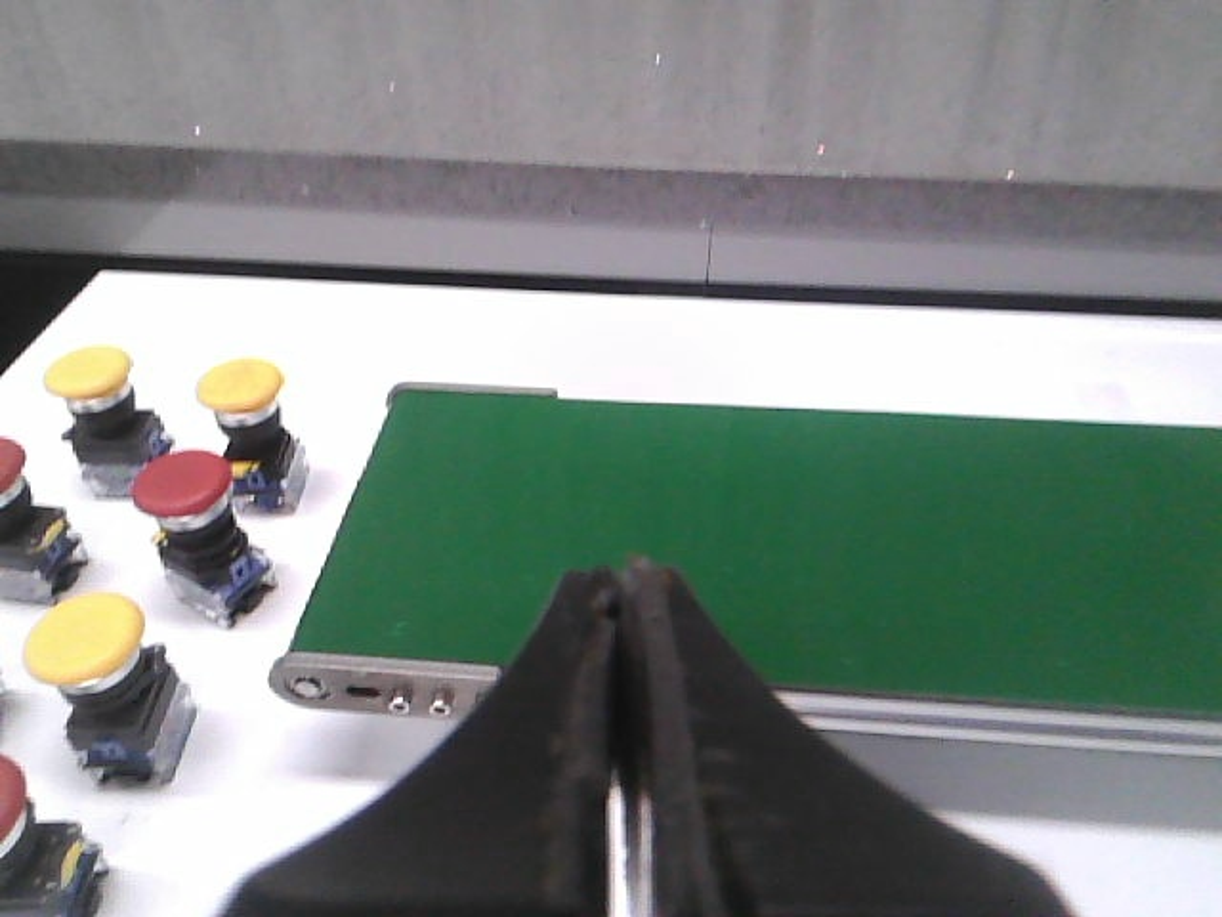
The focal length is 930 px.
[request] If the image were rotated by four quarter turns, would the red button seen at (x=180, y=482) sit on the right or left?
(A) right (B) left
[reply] B
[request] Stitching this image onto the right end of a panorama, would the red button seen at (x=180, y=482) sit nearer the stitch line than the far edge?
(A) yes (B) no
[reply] A
